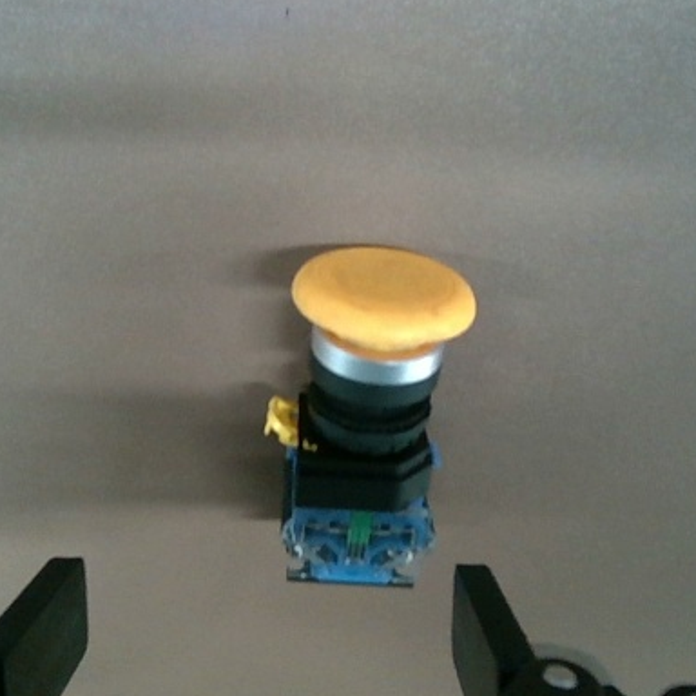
In the photo, the button at pixel [365, 428] is found to the right of the gripper.
